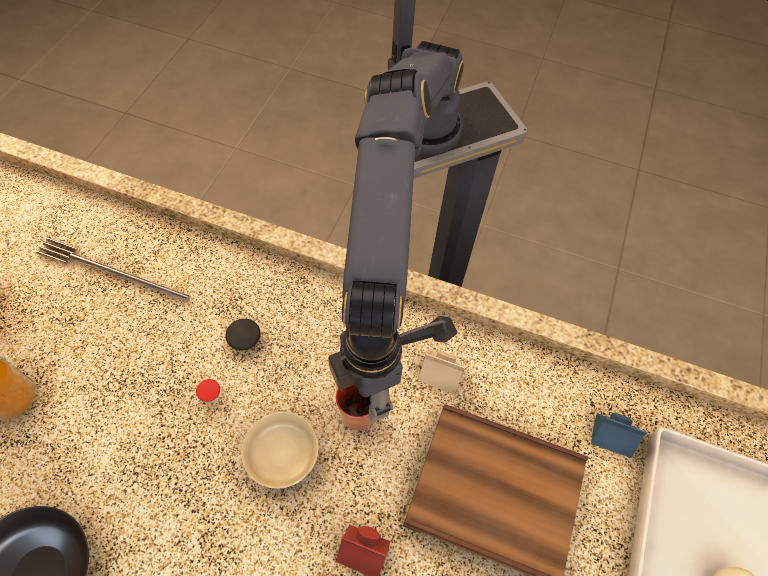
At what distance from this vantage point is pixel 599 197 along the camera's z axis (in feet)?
7.75

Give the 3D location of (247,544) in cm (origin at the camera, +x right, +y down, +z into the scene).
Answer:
(-18.8, 35.4, 82.3)

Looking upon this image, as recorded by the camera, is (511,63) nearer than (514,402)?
No

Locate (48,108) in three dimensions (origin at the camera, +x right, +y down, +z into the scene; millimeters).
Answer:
(-1406, -752, 2499)

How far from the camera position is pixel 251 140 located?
2449 millimetres

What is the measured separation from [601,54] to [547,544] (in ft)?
8.49

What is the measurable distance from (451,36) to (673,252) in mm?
1435

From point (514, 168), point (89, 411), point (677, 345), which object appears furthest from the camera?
point (514, 168)

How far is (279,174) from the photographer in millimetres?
2362

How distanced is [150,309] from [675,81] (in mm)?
2627

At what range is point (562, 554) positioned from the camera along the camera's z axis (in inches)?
31.52

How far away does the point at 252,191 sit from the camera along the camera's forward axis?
91.12 inches

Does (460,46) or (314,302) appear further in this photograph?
(460,46)

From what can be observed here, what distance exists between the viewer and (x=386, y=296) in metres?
0.57

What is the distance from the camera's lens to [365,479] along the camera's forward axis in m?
0.87

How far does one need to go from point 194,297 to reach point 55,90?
6.794 feet

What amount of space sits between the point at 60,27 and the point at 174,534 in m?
2.76

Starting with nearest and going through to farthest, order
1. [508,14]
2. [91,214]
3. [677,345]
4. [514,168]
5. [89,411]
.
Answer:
[89,411]
[91,214]
[677,345]
[514,168]
[508,14]

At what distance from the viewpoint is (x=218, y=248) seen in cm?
106.7

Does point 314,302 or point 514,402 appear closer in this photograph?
point 514,402

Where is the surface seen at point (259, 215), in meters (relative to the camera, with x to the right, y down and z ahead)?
(-0.472, -0.275, 2.257)

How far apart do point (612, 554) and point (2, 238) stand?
3.684 ft

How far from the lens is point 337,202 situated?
7.553 feet
